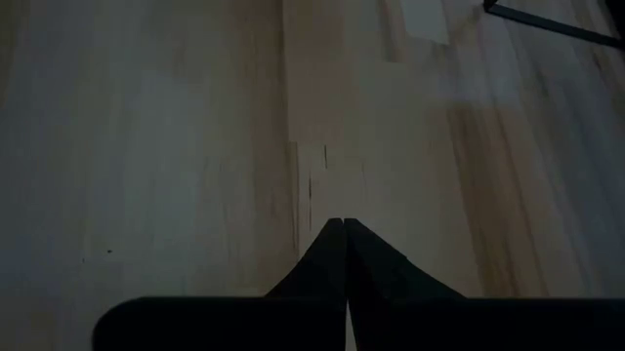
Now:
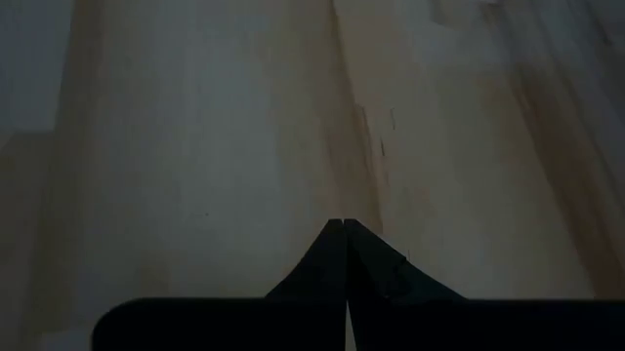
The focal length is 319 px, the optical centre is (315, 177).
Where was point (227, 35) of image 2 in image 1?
[160, 56]
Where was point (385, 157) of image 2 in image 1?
[311, 197]
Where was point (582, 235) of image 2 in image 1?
[493, 281]
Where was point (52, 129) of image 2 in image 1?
out of view
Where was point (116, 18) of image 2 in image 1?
[33, 26]
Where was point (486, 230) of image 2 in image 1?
hidden
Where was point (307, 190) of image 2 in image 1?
[225, 229]
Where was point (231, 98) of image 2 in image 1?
[156, 127]
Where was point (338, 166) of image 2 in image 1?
[261, 204]
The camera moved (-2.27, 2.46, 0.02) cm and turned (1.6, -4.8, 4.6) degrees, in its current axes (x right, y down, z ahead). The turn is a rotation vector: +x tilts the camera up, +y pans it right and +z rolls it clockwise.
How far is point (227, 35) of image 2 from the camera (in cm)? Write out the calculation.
In image 1: (160, 56)
Lens distortion: small
Corrected for the turn = (160, 56) rotated by (-1.6, 4.8, -4.6) degrees = (185, 81)
Parallax in y = 81 - 35 = 46 px
Pixels from centre = 81 - 177 = -96 px
Depth = (focal length · move down - pixels from centre · move ahead) / parallax = (319 · 2.46 - (-96) · 0.02) / 46 = (784.74 - (-1.92)) / 46 = 786.66 / 46 = 17.1 cm
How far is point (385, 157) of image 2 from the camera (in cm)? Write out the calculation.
In image 1: (311, 197)
Lens distortion: small
Corrected for the turn = (311, 197) rotated by (-1.6, 4.8, -4.6) degrees = (340, 205)
Parallax in y = 205 - 157 = 48 px
Pixels from centre = 205 - 177 = 28 px
Depth = (focal length · move down - pixels from centre · move ahead) / parallax = (319 · 2.46 - 28 · 0.02) / 48 = (784.74 - 0.56) / 48 = 784.18 / 48 = 16.3 cm
